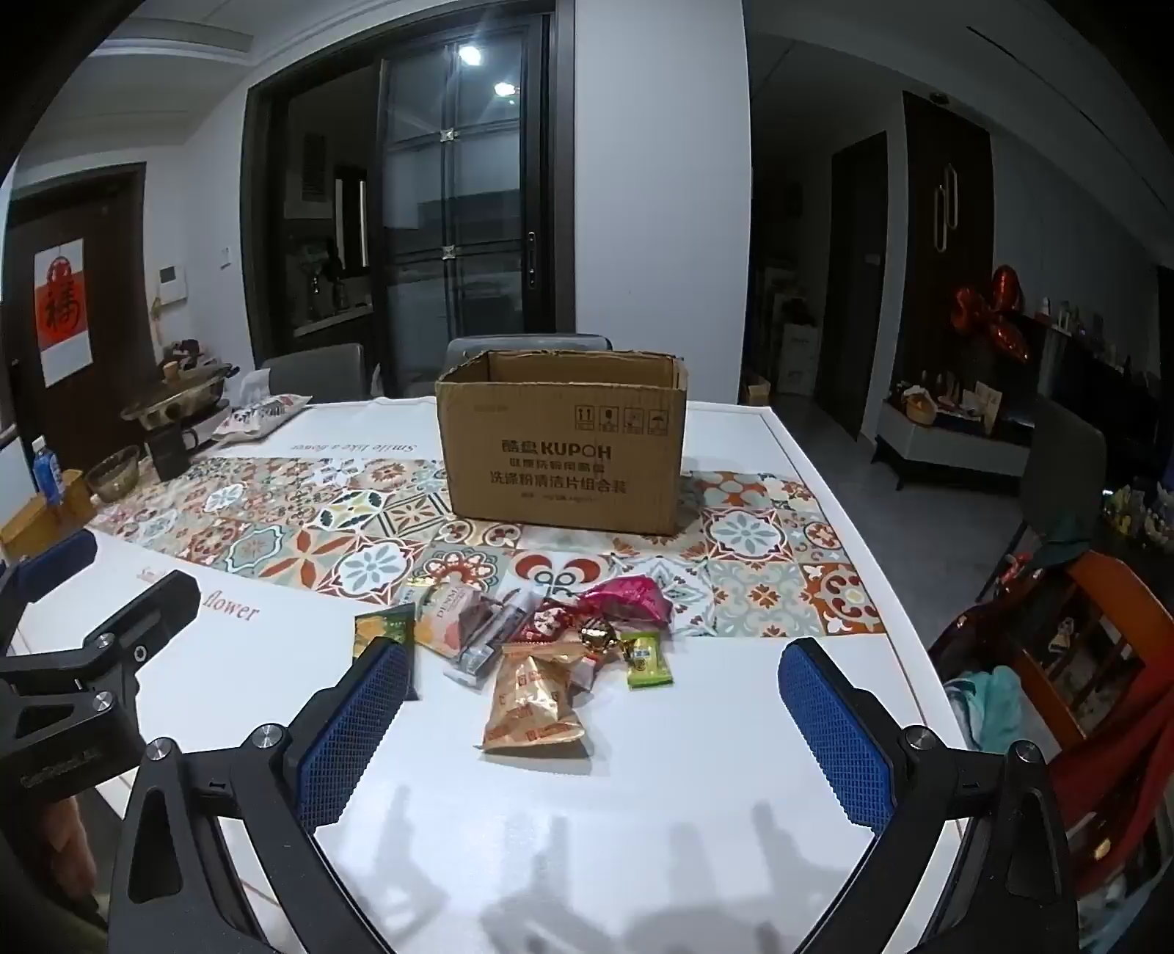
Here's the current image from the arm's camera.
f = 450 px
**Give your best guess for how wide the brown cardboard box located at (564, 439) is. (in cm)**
22.9

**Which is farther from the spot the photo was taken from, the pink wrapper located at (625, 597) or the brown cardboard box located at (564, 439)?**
brown cardboard box

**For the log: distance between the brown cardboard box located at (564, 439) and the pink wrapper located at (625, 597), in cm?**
15.9

